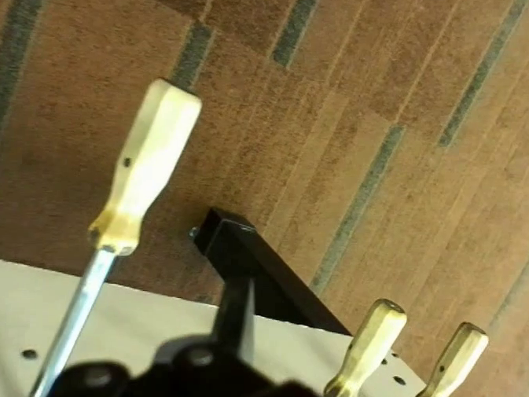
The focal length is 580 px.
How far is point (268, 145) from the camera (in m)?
1.412
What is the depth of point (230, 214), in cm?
143.1
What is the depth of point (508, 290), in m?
2.200
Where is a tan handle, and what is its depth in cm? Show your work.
Location: (131, 181)
Endpoints: (118, 159), (167, 180)
Span in pixels = sqrt((167 - 118)^2 + (180 - 159)^2) = 53 px
Actual span ≈ 3.6 cm
Depth = focal length * actual span / span in pixels = 580 * 3.6 / 53 = 39.4 cm
